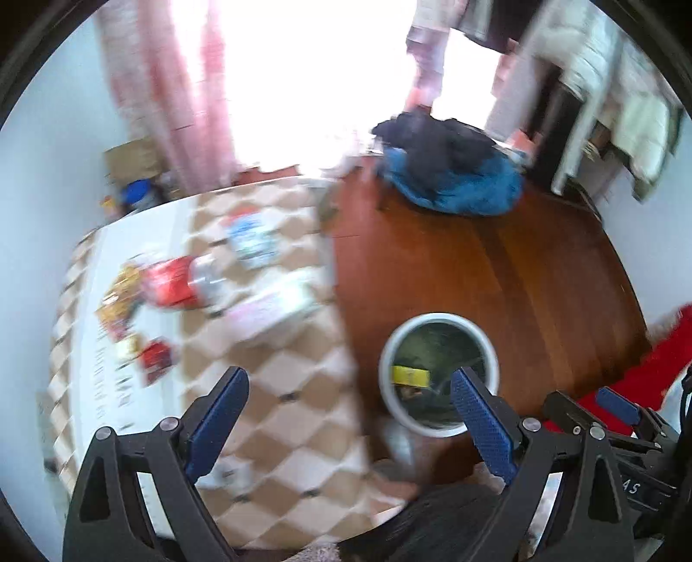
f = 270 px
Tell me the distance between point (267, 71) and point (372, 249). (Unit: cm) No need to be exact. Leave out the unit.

77

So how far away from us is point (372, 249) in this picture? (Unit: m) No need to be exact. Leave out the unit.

0.92

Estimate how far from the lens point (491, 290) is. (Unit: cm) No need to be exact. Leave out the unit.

89

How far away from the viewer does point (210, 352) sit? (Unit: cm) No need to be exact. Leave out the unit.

30

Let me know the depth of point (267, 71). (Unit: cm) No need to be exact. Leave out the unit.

65

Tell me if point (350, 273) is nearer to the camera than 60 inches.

Yes

